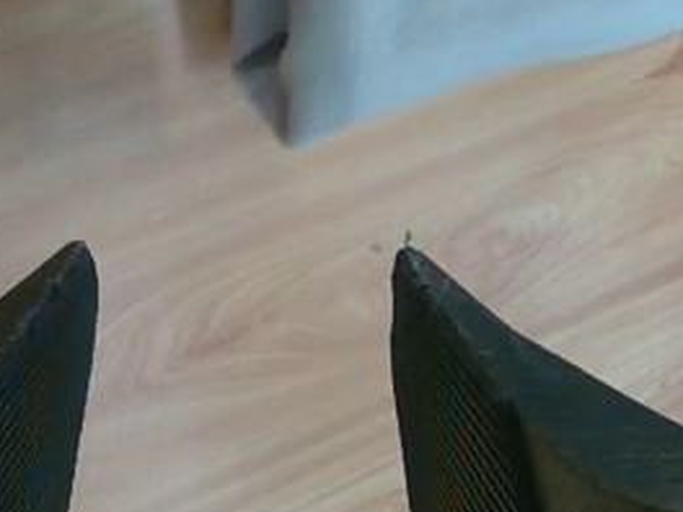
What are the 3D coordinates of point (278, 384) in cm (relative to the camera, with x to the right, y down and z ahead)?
(-1.5, 2.8, 23.1)

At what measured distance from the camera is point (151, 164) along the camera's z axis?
6.98 inches

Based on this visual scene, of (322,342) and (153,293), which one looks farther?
(322,342)

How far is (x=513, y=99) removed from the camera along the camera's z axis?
0.224 meters

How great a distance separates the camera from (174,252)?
0.192m

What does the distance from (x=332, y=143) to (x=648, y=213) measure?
118mm

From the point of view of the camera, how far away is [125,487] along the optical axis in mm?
221

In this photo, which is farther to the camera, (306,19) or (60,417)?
(306,19)

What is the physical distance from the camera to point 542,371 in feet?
0.342

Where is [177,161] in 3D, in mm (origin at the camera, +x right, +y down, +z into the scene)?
(-30, -17, 180)

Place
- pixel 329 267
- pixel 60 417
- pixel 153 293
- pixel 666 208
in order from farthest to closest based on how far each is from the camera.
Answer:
pixel 666 208 → pixel 329 267 → pixel 153 293 → pixel 60 417

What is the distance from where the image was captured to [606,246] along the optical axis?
279 mm

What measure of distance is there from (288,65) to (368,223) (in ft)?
0.217

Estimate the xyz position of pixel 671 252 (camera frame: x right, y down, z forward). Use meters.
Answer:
(0.094, -0.002, 0.301)

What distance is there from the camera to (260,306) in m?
0.214

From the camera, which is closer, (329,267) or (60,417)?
(60,417)

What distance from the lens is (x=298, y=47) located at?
0.512 feet

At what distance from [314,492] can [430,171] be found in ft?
0.303

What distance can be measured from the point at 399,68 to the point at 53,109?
0.057m

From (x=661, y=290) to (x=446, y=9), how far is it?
0.173 m

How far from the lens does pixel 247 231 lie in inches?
7.87

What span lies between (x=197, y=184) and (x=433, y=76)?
0.158ft

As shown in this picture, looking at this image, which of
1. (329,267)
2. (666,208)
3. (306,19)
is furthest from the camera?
(666,208)
